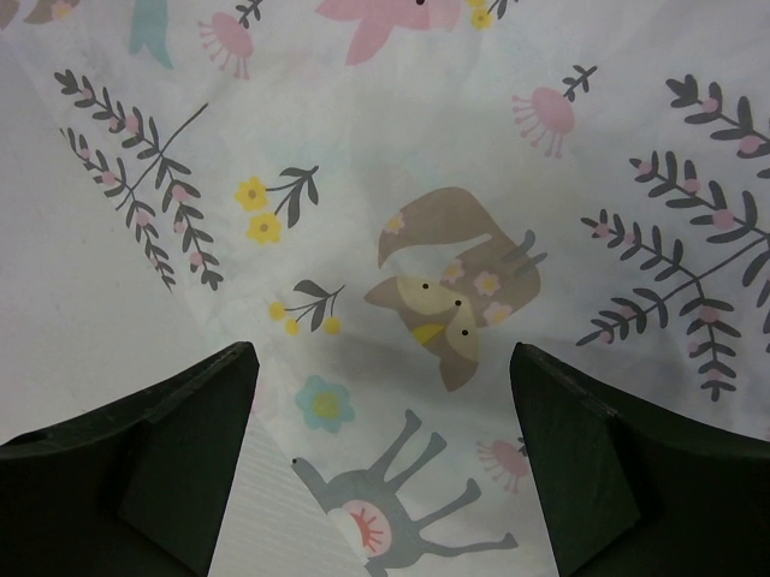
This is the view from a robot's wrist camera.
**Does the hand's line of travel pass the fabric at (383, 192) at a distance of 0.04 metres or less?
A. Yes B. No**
A

